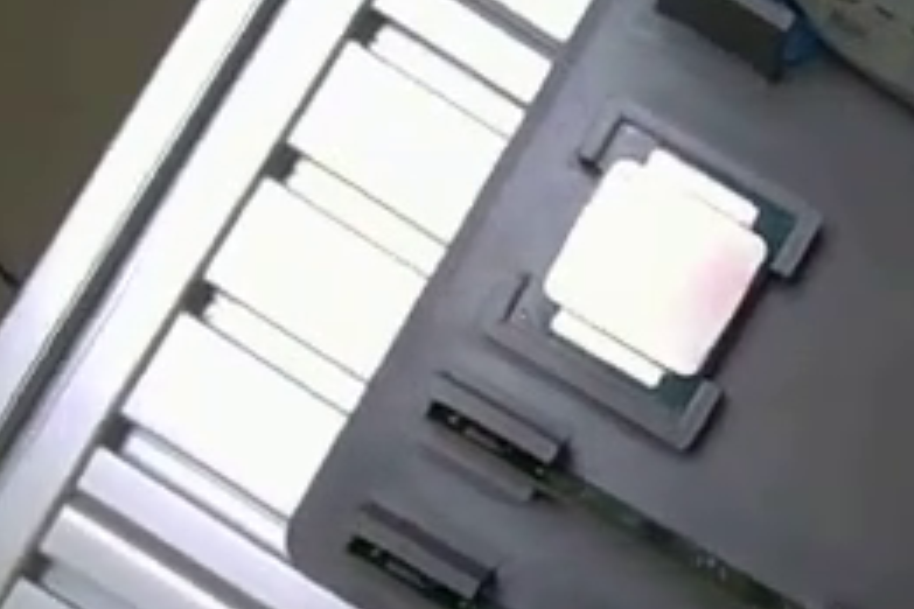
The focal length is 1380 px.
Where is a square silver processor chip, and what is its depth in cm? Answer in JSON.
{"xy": [660, 260], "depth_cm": 32.0}
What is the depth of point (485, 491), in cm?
33.7
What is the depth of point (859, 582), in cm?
33.5
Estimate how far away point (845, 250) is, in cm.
33.2
